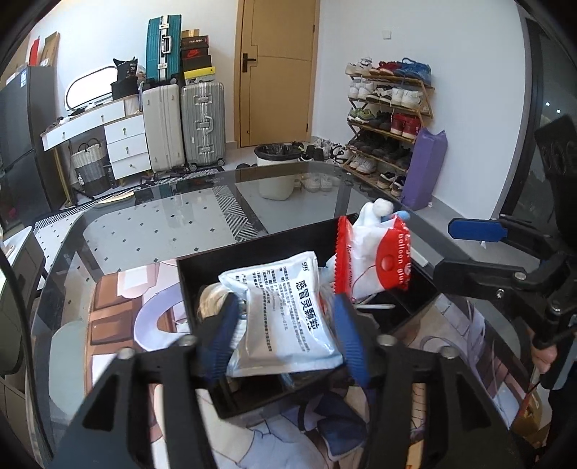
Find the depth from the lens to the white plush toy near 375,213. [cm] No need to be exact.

I'd say 16 centimetres.

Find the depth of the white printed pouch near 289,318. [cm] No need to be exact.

I'd say 13 centimetres.

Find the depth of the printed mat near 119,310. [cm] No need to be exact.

I'd say 18 centimetres.

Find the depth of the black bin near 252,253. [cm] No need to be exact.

I'd say 18 centimetres.

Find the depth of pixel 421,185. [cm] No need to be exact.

I'd say 123 centimetres.

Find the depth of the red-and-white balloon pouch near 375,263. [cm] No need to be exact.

I'd say 14 centimetres.

